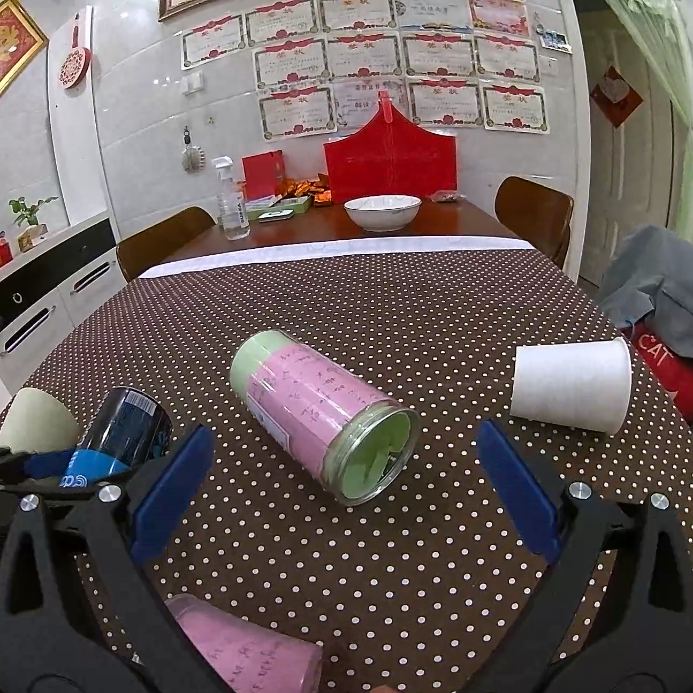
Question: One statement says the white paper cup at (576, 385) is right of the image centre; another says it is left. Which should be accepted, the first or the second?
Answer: the first

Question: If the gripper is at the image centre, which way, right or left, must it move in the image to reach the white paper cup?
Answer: right

